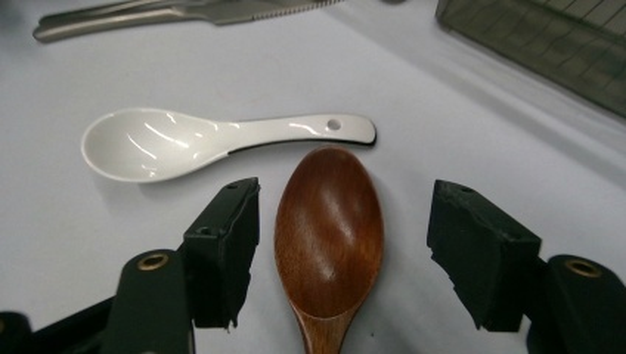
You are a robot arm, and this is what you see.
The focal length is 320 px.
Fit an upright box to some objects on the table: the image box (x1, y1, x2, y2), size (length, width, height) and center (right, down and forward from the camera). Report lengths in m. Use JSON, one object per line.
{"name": "white ceramic spoon", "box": [81, 108, 376, 183], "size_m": [0.130, 0.037, 0.022], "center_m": [-0.039, -0.020, 0.150]}

